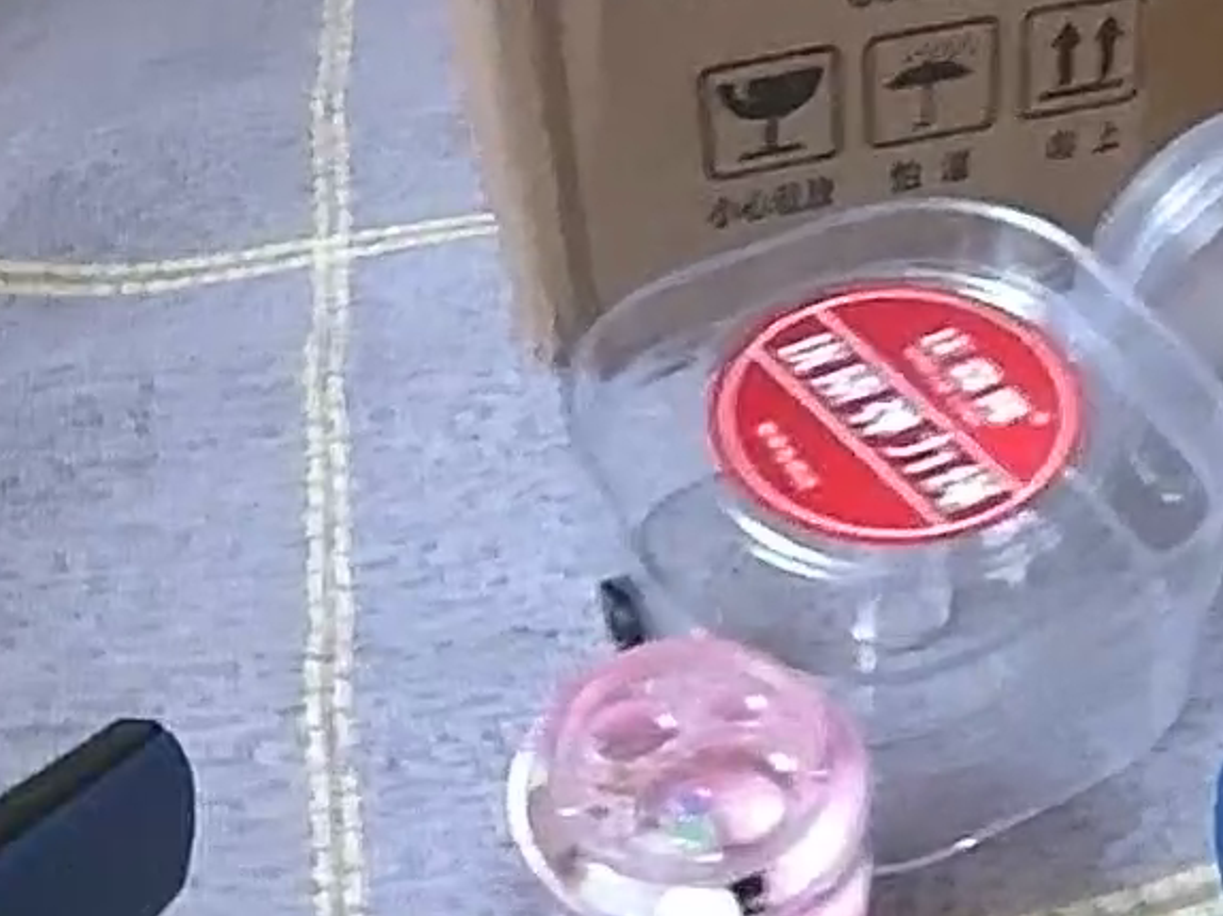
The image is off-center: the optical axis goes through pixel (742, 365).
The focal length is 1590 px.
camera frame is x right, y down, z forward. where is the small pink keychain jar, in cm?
[-0.1, 4.7, 13.8]
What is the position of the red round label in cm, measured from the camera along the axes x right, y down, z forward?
[2.2, 0.8, 18.3]
